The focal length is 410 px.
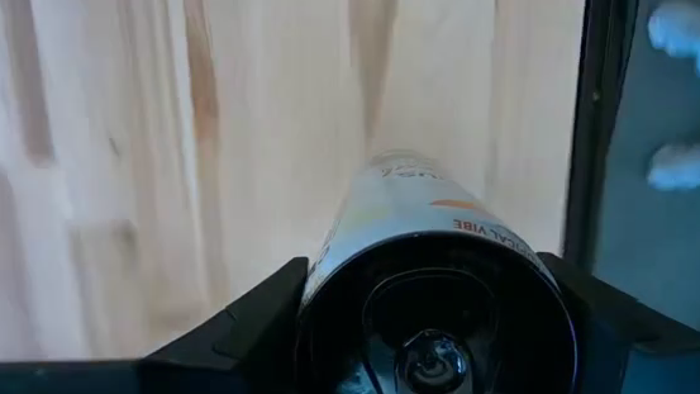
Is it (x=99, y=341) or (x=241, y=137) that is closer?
(x=241, y=137)

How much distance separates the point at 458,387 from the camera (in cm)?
7.1

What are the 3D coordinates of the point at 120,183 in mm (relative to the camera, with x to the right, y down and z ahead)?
(-142, -9, 263)

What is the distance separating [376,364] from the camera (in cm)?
7.4

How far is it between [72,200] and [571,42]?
317 mm

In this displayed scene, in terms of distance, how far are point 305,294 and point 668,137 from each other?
0.75 meters

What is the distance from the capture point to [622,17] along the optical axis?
22.1 cm

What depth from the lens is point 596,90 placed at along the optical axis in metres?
0.23

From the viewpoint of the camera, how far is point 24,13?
247mm

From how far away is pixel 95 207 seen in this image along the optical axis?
26.8 cm

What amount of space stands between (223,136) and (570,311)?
0.735ft

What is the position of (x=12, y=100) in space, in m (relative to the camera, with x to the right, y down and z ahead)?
(-0.202, -0.057, 0.258)

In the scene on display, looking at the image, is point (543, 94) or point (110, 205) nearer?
point (543, 94)

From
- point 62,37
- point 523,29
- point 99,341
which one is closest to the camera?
point 523,29

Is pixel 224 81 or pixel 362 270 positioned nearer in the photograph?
pixel 362 270

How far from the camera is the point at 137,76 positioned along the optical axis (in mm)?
250

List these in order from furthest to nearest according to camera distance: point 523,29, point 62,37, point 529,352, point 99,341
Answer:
point 99,341
point 62,37
point 523,29
point 529,352

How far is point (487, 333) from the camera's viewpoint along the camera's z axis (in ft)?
0.24

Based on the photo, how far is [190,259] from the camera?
271mm

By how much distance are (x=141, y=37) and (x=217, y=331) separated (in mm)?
234

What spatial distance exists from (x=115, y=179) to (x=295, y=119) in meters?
0.12

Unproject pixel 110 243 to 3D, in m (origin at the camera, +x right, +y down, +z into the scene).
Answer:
(-0.154, 0.030, 0.272)

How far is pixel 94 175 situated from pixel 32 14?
95 millimetres
